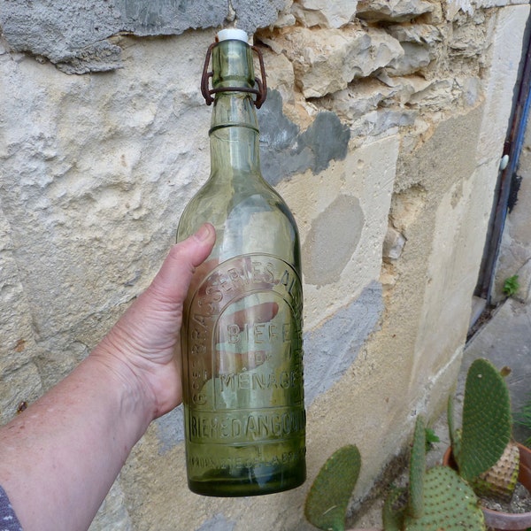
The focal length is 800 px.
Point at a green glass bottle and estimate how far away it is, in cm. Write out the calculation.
Pixel: (241, 306)
Opposite edges: (234, 30), (248, 494)
Size in the image = sqrt((248 - 234)^2 + (494 - 30)^2) = 464 px
Physical size: about 30.5 cm
Distance = focal length * physical size / size in the image = 800 * 30.5 / 464 = 52.6 cm
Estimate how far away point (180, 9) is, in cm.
53.2
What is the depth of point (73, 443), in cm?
48.3
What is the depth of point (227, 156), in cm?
52.3
